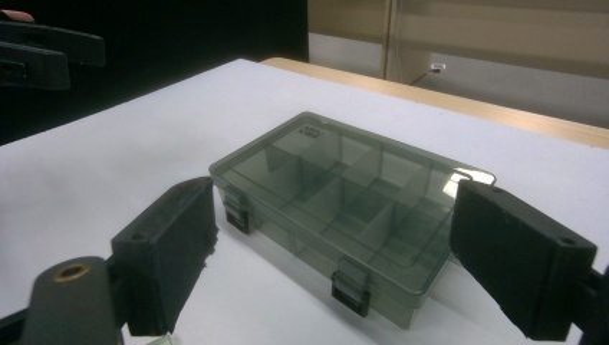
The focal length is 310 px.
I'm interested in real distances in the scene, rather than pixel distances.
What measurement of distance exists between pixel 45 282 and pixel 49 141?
47.8cm

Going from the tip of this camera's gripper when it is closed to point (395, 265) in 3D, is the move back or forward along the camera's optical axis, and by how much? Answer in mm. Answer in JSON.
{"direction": "forward", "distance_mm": 69}

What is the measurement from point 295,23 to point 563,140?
1245mm

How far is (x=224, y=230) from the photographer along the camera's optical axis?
27.5cm

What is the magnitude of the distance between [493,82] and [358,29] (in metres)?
0.981

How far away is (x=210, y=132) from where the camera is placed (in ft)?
1.363

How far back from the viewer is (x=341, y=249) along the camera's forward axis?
19.5 cm

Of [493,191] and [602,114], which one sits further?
[602,114]

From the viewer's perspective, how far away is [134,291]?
0.065m

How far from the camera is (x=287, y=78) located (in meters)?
0.547

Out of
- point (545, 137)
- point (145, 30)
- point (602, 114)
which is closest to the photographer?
point (545, 137)

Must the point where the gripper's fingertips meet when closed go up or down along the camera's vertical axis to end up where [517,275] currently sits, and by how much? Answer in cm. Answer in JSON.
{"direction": "down", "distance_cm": 1.8}

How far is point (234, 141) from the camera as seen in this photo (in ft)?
1.299

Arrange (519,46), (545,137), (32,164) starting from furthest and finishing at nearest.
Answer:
(519,46) → (32,164) → (545,137)

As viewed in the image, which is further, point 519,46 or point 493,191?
point 519,46

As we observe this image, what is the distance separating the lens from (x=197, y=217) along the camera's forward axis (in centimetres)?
8.3

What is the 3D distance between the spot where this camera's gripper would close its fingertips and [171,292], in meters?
0.061

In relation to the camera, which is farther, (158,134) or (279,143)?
(158,134)

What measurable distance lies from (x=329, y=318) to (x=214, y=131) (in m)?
0.295

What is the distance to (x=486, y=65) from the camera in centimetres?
230.5

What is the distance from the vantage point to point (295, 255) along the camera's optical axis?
24.6 centimetres

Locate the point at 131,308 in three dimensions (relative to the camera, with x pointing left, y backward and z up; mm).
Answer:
(36, -66, -29)

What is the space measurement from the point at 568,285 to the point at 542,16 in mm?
1677

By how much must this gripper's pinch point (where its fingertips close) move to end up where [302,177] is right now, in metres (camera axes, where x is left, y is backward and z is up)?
(0.010, -0.182, 0.002)

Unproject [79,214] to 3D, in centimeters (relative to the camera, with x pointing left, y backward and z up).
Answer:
(22.1, -30.5, -4.2)

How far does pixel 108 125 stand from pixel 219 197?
0.855 feet

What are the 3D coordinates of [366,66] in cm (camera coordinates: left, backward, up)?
(-52.7, -261.0, 88.2)
